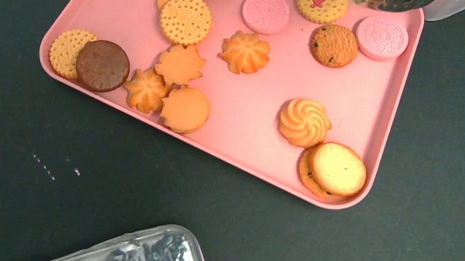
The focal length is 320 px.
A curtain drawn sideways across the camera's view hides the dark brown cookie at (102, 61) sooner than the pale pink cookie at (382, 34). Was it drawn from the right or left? left
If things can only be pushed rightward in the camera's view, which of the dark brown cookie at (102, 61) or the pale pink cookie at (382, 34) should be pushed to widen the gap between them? the pale pink cookie
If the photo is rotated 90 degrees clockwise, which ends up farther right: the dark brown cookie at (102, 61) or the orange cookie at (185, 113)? the dark brown cookie
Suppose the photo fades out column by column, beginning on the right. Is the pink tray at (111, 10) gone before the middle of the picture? no
